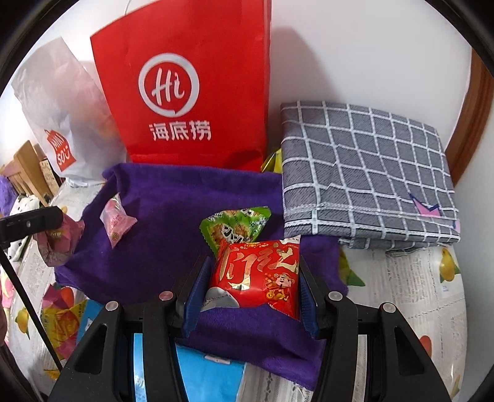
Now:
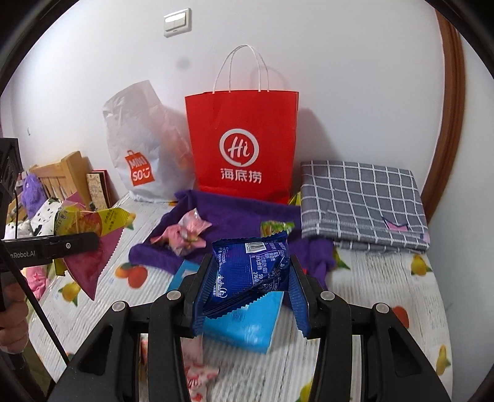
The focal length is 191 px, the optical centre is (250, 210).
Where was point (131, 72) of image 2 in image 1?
out of view
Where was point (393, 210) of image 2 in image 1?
[421, 183]
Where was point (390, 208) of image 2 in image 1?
[417, 179]
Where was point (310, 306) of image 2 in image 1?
on the gripper
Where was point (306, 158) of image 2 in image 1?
[290, 98]
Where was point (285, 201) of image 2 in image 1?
[256, 166]
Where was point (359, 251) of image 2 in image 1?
[377, 251]
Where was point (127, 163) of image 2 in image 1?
[50, 144]
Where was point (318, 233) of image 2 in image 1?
[316, 229]
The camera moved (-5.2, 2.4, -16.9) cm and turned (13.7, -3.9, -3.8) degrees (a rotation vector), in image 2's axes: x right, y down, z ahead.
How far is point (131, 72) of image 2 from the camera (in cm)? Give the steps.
Match in image 1: out of view, so can't triangulate
Estimated depth ≈ 40.7 cm
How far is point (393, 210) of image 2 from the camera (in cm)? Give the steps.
Match in image 1: (421, 183)
Lens distortion: too large to triangulate
Estimated depth ≈ 36.8 cm
